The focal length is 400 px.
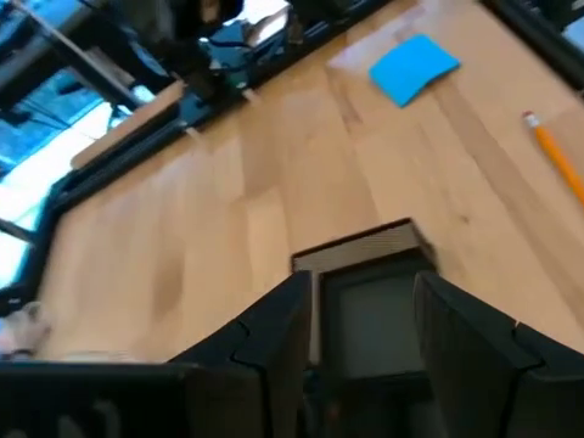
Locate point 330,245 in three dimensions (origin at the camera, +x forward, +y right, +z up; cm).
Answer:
(30.5, 3.0, -2.0)

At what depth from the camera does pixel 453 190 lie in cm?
32.5

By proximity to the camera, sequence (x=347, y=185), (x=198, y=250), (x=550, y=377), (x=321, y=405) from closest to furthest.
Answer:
(x=550, y=377) < (x=321, y=405) < (x=347, y=185) < (x=198, y=250)

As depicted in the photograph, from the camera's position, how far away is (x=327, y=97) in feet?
1.579

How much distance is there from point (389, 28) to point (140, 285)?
443 mm

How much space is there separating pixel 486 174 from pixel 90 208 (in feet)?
2.000

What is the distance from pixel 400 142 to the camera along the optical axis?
1.257 feet

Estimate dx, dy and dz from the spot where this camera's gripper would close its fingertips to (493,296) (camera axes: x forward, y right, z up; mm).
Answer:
(158, 123, -35)

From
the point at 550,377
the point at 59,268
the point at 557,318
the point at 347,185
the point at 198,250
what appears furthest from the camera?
the point at 59,268

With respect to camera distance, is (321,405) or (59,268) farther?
(59,268)

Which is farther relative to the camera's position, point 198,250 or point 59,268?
point 59,268

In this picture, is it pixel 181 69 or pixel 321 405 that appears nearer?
pixel 321 405

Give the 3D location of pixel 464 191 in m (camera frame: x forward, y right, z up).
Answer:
(0.319, 0.145, 0.023)

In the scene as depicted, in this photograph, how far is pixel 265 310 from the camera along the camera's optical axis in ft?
0.260

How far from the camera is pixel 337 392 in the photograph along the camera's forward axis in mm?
290

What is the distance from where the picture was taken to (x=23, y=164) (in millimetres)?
3506

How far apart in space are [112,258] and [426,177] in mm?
436

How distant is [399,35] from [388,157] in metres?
0.185

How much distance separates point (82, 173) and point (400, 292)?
0.640 m

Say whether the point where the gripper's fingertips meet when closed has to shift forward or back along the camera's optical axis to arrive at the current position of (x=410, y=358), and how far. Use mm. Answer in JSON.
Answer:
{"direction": "forward", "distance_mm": 167}

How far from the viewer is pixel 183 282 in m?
0.457

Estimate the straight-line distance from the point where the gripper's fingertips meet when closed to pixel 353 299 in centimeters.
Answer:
22.5

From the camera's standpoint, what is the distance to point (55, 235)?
2.294 ft

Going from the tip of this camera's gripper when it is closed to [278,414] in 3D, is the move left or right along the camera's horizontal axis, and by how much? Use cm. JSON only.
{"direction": "left", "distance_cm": 2.2}

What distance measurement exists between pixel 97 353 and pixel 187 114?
1.140 ft

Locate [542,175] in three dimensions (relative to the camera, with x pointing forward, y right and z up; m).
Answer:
(0.289, 0.194, 0.034)

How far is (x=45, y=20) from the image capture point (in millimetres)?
845
